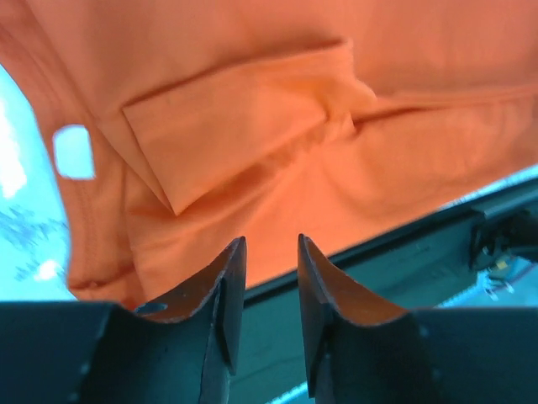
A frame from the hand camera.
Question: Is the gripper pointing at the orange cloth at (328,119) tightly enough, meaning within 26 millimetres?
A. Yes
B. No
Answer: B

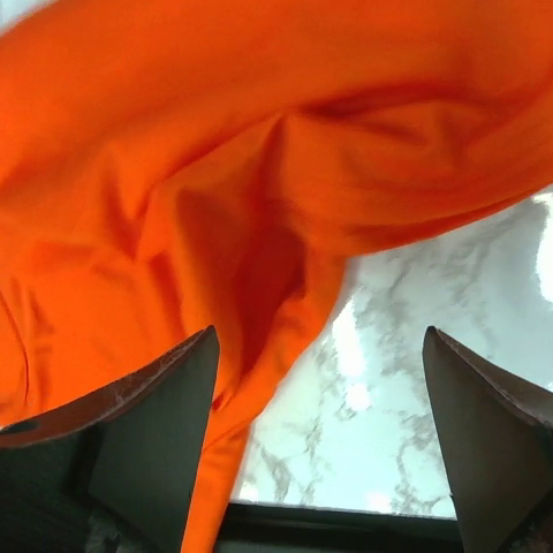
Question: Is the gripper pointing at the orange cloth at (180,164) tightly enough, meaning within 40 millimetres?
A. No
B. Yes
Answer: A

